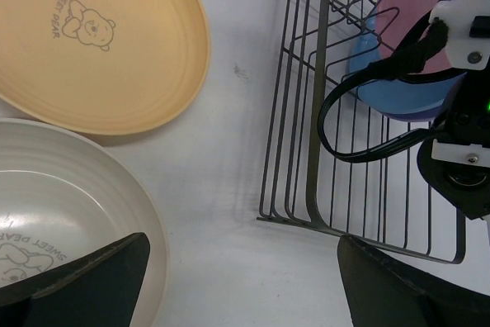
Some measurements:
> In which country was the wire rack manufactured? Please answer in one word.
Unknown
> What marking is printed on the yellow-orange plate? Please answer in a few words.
A cartoon bear with lettering
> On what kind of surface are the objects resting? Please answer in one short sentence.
The objects are resting on a plain, pale surface.
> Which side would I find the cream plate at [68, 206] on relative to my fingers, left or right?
left
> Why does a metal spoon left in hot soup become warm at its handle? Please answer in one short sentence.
Heat travels along the metal by conduction.
